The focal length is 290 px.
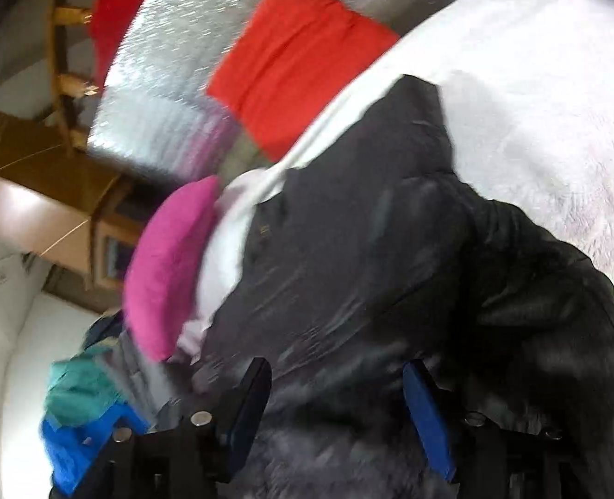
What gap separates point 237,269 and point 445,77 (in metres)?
0.413

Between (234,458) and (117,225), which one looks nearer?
(234,458)

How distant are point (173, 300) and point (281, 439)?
422 millimetres

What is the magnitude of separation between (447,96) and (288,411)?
27.4cm

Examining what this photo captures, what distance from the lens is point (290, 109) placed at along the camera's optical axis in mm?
535

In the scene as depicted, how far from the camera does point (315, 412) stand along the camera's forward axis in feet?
0.490

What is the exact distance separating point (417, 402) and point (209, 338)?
0.376 metres

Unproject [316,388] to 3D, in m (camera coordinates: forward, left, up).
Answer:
(0.153, -0.005, -0.081)

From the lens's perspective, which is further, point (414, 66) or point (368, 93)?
point (368, 93)

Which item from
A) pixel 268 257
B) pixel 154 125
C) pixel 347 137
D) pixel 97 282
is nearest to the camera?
pixel 347 137

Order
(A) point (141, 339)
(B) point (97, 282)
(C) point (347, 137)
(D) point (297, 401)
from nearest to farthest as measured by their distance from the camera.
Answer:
(D) point (297, 401)
(C) point (347, 137)
(A) point (141, 339)
(B) point (97, 282)

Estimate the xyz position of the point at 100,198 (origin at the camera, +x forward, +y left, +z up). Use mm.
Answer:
(777, 705, 197)

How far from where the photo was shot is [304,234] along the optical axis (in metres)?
0.251

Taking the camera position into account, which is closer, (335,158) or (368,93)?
(335,158)

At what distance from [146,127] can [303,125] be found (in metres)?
0.578

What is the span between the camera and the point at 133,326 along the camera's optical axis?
50.8 cm

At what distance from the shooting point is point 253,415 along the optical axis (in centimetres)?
8.6

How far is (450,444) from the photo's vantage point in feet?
0.185

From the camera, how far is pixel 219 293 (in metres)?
0.516

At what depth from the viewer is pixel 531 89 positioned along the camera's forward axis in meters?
0.123

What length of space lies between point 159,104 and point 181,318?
2.083ft

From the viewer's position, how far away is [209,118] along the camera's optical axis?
0.768 m

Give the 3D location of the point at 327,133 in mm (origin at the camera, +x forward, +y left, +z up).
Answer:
(395, -27, 172)
